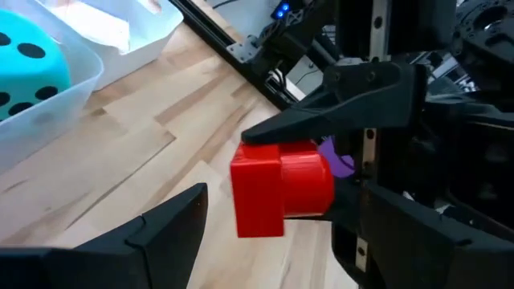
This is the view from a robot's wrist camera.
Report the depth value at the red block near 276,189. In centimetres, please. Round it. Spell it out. Ten centimetres.
